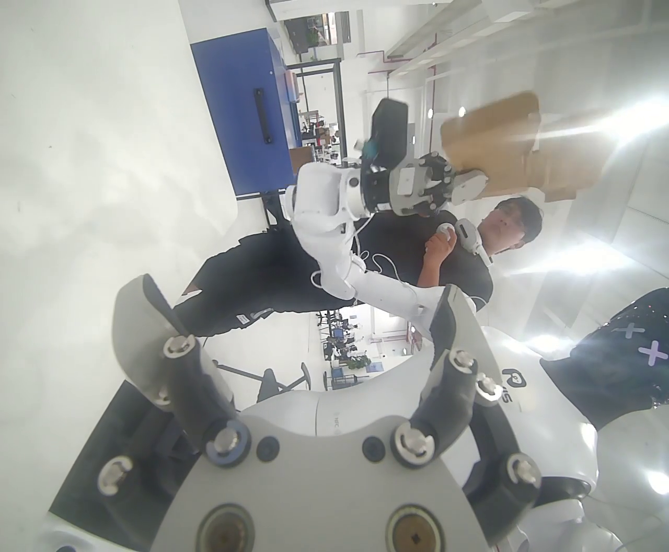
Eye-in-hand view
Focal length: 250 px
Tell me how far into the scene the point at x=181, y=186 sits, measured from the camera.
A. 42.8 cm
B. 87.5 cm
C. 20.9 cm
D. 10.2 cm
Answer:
A. 42.8 cm
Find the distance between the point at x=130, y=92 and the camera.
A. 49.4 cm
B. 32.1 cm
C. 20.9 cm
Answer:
B. 32.1 cm
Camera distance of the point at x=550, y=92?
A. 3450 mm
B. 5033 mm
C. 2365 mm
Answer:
A. 3450 mm
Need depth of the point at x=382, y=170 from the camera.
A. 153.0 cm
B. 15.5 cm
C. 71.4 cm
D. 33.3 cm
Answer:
D. 33.3 cm
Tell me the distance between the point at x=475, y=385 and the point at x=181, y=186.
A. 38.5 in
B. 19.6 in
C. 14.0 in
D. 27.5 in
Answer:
B. 19.6 in
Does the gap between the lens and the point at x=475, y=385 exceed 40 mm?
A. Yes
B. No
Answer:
A. Yes
